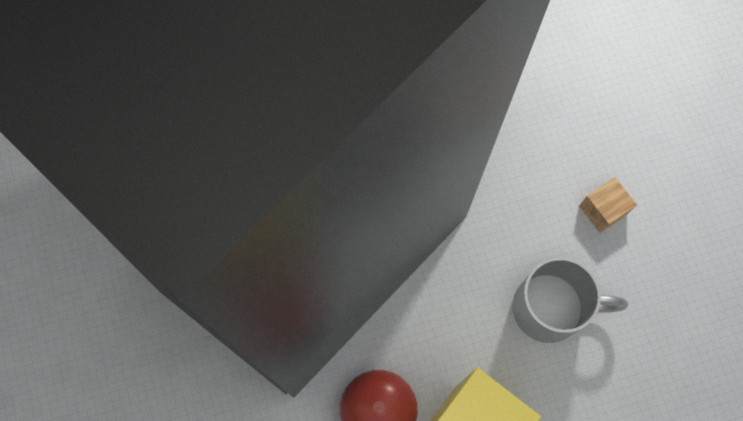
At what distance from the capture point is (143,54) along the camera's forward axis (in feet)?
1.315

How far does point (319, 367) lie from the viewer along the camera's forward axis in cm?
89.4

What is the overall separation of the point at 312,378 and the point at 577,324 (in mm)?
294

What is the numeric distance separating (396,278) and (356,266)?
0.236 metres

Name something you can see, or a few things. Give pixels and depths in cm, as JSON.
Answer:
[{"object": "cube", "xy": [607, 204], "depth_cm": 93.3}]

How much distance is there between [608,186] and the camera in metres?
0.939

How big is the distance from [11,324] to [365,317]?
39.1 centimetres

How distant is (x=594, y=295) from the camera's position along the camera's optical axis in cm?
87.8

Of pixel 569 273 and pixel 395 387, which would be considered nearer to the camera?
pixel 395 387

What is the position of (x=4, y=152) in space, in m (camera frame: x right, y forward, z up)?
(-0.428, 0.992, 0.068)

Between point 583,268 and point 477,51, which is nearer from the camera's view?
point 477,51

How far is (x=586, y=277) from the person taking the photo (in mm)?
885

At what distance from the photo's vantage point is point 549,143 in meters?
0.995

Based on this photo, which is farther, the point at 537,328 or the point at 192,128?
the point at 537,328

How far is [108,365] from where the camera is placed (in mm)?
922

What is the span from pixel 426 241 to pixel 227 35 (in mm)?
478

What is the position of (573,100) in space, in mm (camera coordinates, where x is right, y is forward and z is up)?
(240, 1011, 131)

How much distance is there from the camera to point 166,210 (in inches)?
14.92
